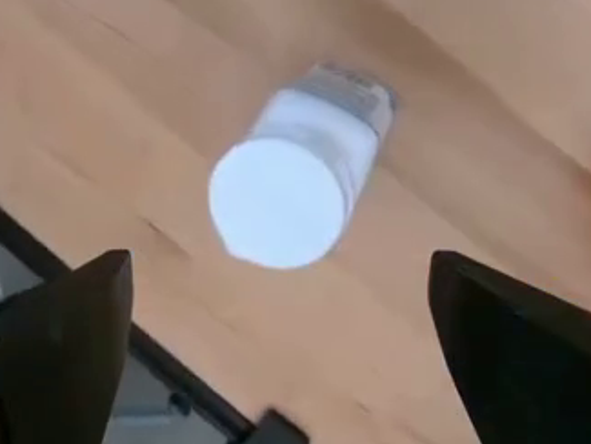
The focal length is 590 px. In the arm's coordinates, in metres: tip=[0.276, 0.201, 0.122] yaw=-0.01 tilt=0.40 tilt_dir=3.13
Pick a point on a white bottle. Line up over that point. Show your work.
White bottle: at (291, 175)
Going straight down, the gripper lands at: (346, 180)
Offset right in the picture ≈ -0.013 m
Offset up in the picture ≈ 0.001 m
Picture right, in the arm's axes = (cos(yaw), sin(yaw)) = (cos(-0.01), sin(-0.01)) = (1.000, -0.010)
Picture up, in the arm's axes = (-sin(yaw), cos(yaw)) = (0.010, 1.000)
Move = offset right * picture right + offset up * picture up = -0.013 * (1.000, -0.010) + 0.001 * (0.010, 1.000) = (-0.013, 0.001) m
Goal = tip + move = (0.276, 0.201) + (-0.013, 0.001) = (0.263, 0.202) m
Length of the move = sqrt((-0.013)^2 + 0.001^2) = 0.013 m
Lined up already (within 0.02 m)? 0.013 < 0.02, so yes
